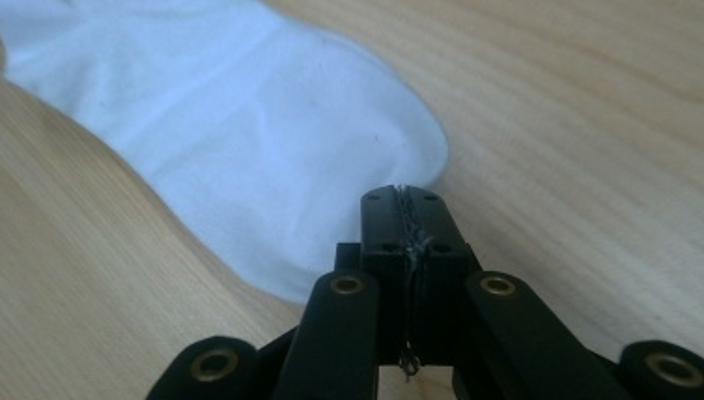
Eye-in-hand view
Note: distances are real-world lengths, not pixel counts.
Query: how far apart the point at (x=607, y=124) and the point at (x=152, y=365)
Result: 173 mm
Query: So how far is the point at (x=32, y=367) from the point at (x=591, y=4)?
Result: 241 mm
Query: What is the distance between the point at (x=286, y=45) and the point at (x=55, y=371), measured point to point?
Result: 142 mm
